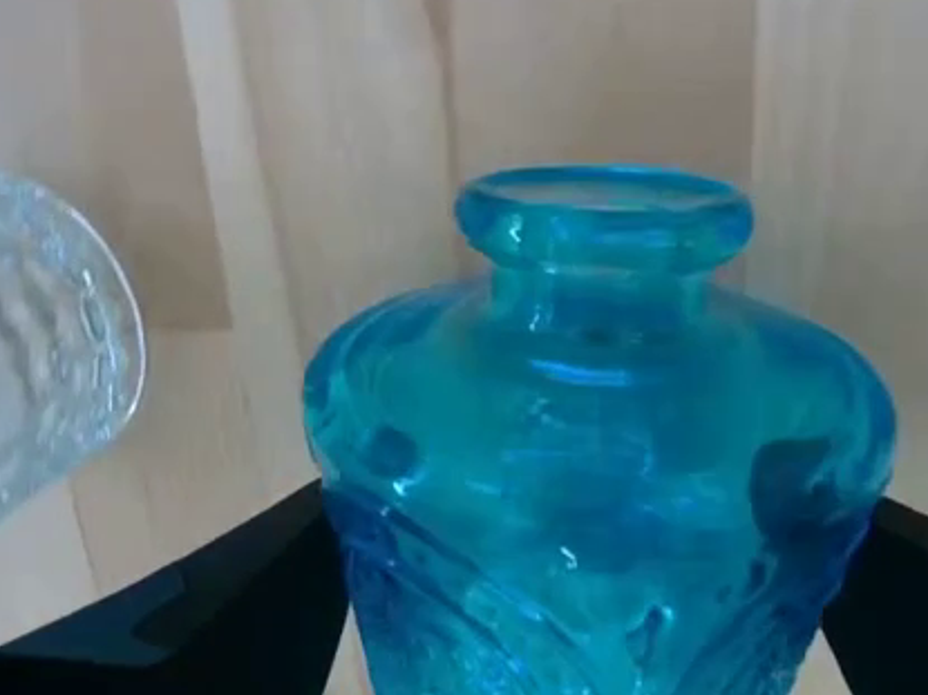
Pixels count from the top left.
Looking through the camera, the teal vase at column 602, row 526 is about 2.8 inches away.
